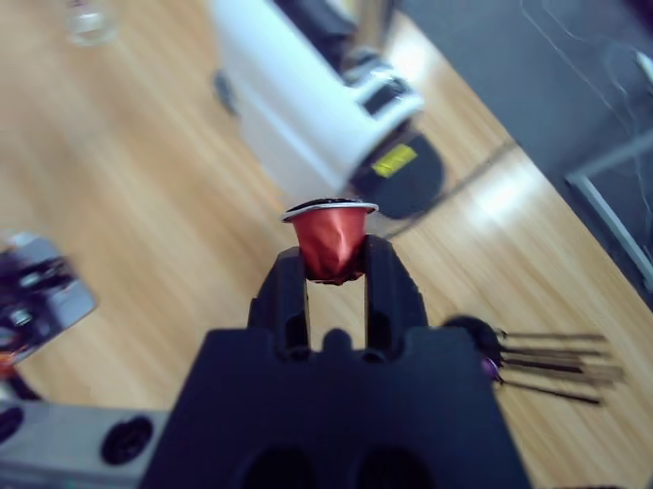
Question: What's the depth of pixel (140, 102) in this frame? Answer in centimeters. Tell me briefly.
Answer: From where the picture was taken, pixel (140, 102) is about 42.0 centimeters away.

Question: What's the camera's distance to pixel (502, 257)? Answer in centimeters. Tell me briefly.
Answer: Looking through the camera, pixel (502, 257) is about 50.2 centimeters away.

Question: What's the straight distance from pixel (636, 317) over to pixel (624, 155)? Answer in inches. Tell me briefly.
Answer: The actual distance between pixel (636, 317) and pixel (624, 155) is close to 48.1 inches.

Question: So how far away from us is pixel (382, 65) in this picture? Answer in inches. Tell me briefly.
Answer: In this image, the depth of pixel (382, 65) is roughly 10.1 inches.

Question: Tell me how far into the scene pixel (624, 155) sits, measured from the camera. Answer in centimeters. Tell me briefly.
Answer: The depth of pixel (624, 155) is 131.7 centimeters.

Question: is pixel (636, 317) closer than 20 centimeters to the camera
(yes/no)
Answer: no

